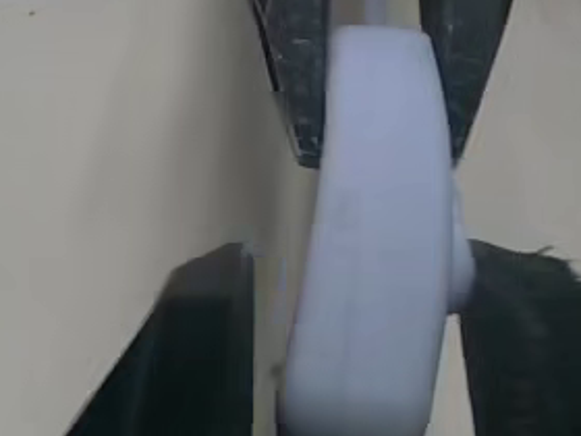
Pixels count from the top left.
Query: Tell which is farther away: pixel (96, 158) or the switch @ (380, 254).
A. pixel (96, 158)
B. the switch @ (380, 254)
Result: A. pixel (96, 158)
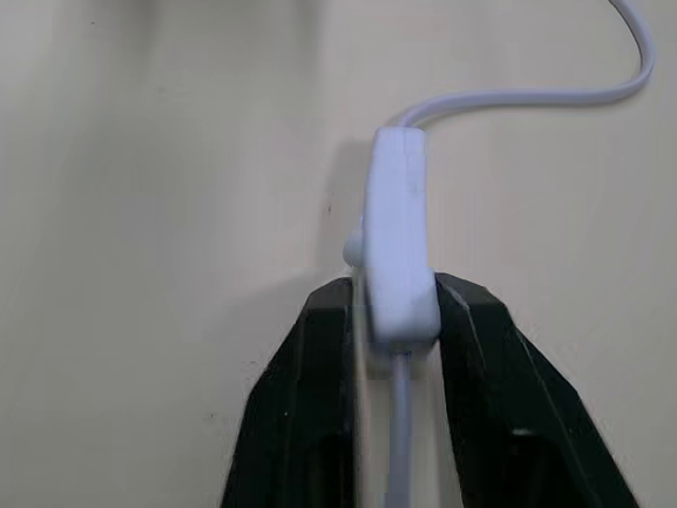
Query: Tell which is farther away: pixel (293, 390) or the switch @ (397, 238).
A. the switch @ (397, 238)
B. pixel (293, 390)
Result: A. the switch @ (397, 238)
